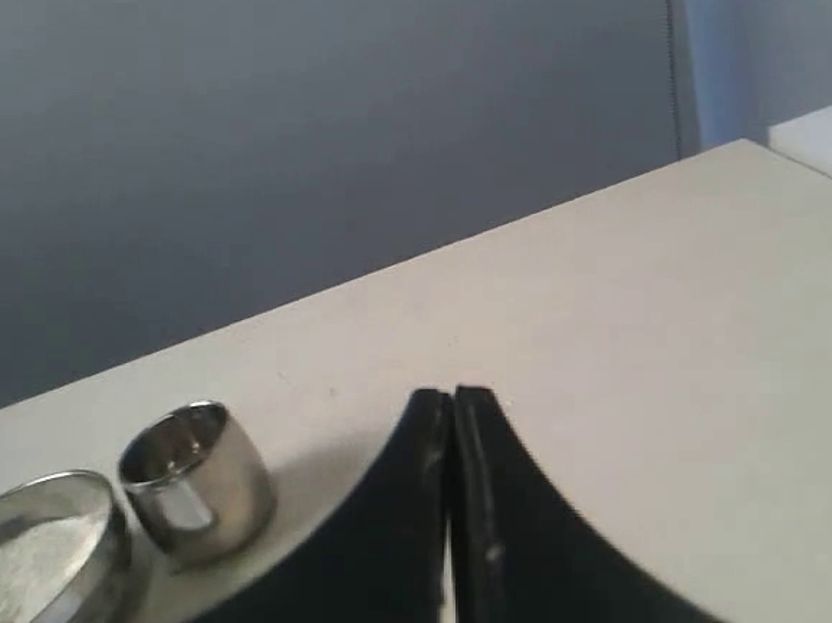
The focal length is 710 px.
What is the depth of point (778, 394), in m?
0.400
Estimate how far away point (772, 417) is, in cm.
38.7
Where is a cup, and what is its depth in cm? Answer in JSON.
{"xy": [199, 483], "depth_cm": 40.1}
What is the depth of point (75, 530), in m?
0.423
